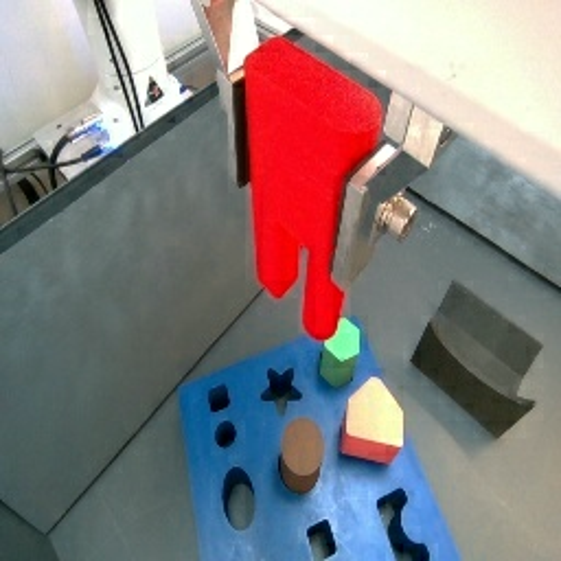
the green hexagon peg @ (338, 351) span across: 1.4 inches
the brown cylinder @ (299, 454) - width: 1.4 inches
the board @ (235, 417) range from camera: 14.9 inches
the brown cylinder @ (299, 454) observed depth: 12.2 inches
